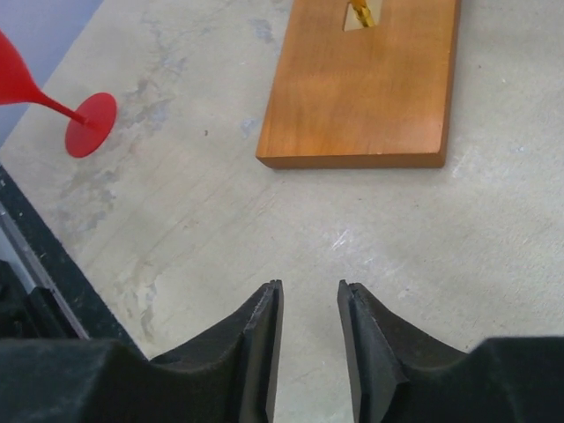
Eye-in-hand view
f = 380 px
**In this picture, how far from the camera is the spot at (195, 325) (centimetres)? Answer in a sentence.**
Looking through the camera, the spot at (195, 325) is about 26.4 centimetres away.

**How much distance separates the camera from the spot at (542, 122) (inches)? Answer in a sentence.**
The distance between the lens and the spot at (542, 122) is 7.6 inches.

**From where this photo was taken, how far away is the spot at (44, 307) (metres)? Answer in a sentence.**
The spot at (44, 307) is at a depth of 0.347 metres.

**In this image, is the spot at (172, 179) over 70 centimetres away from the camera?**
Nope

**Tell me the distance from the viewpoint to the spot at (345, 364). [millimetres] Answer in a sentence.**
The distance from the camera to the spot at (345, 364) is 204 millimetres.

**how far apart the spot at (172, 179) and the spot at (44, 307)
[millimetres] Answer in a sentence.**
From the spot at (172, 179) to the spot at (44, 307) it is 160 millimetres.

